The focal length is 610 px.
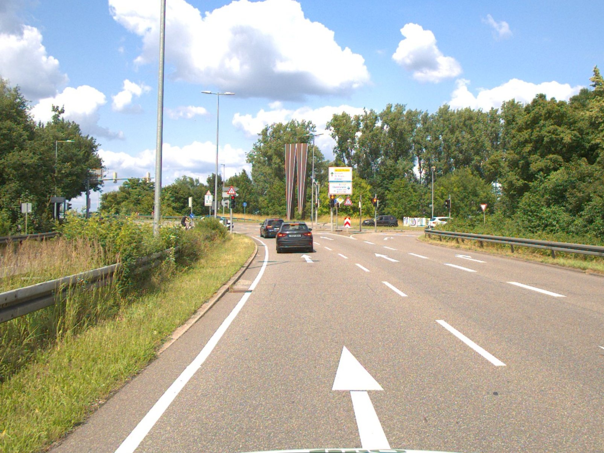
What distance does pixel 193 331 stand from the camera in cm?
854

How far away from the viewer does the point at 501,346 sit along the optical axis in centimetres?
748

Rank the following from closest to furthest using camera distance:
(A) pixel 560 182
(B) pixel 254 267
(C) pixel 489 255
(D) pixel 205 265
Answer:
(D) pixel 205 265 → (B) pixel 254 267 → (C) pixel 489 255 → (A) pixel 560 182

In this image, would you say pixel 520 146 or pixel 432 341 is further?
pixel 520 146

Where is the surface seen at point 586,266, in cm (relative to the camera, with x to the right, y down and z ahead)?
(899, 120, 1891)

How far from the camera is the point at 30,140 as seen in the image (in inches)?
1883

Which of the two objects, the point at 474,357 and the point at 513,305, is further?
the point at 513,305

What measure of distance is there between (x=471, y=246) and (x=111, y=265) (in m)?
24.0

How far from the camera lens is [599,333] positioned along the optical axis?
27.2 feet

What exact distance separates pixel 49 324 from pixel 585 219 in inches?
970

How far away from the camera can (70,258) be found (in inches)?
344

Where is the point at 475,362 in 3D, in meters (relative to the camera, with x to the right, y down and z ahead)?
(1.91, 1.43, 6.64)

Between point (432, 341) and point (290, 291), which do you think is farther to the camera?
point (290, 291)

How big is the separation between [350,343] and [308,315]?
2326 millimetres

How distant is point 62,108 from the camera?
64.8 metres

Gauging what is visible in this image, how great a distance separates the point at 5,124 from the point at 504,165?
3655cm

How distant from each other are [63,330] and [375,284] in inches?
339

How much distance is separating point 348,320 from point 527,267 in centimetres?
1268

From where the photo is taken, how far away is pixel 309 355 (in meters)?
7.15

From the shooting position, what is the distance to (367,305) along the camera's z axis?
433 inches

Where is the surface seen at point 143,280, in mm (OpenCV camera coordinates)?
(-3050, 989, 11857)

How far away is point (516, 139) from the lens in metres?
46.9

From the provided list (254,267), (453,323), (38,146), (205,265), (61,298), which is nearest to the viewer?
(61,298)
